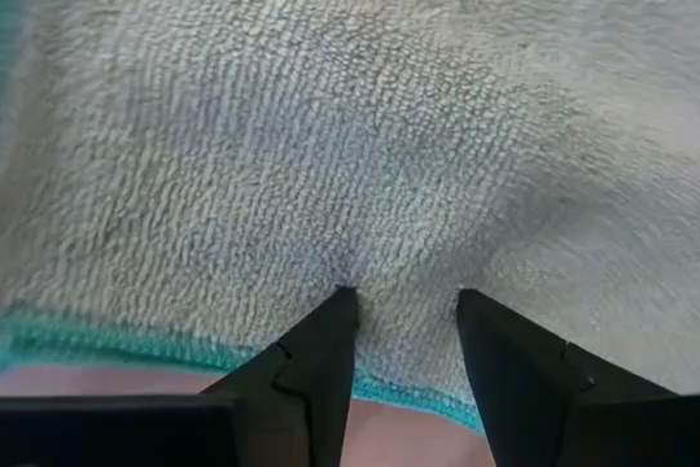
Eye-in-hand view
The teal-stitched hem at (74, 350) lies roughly 8 cm from the fingertips.
